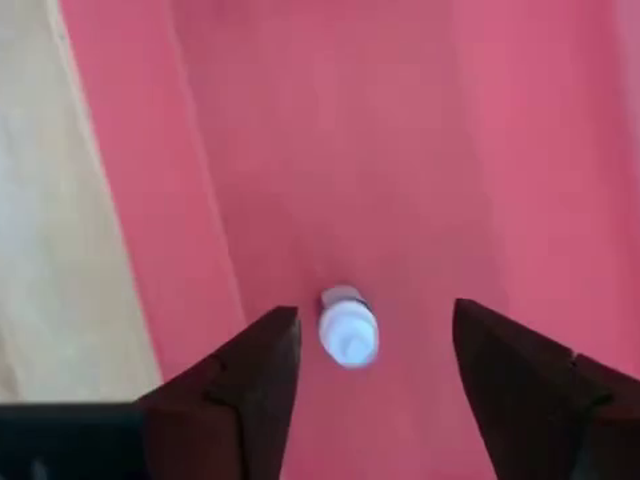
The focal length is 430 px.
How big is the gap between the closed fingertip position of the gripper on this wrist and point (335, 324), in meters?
0.021

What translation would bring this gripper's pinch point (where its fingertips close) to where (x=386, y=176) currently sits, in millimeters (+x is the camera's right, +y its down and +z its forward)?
(11, -44, 57)

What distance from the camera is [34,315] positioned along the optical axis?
0.530 feet

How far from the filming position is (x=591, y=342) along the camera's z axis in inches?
6.79

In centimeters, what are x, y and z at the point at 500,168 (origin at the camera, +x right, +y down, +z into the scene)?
(7.2, -2.8, 16.8)

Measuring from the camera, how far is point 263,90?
16.2 cm

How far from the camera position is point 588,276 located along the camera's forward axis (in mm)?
171

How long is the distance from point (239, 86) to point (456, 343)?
0.119 meters

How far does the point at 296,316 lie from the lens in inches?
3.72

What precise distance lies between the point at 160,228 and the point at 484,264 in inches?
4.96

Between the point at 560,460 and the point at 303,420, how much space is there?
0.120 metres

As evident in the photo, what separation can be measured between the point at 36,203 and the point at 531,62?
196 millimetres

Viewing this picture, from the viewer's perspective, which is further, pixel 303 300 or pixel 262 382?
pixel 303 300

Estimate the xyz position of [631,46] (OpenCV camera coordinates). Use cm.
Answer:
(12.6, -7.9, 16.8)

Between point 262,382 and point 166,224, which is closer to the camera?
point 262,382

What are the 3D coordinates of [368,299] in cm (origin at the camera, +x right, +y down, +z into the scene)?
(1.9, 2.3, 16.7)

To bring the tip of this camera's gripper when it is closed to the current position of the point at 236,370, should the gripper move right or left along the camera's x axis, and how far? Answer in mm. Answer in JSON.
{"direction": "left", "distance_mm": 28}

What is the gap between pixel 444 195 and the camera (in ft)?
0.549

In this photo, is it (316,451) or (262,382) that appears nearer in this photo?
(262,382)

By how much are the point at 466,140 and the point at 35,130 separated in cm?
16.1

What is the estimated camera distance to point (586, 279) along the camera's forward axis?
0.562ft

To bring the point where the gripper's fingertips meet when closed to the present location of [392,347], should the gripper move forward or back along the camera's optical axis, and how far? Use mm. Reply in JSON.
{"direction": "forward", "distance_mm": 60}

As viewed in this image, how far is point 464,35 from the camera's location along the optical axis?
16.5 cm

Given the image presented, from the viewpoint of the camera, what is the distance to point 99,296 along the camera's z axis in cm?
16.2

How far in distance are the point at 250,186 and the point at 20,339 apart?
0.334 ft
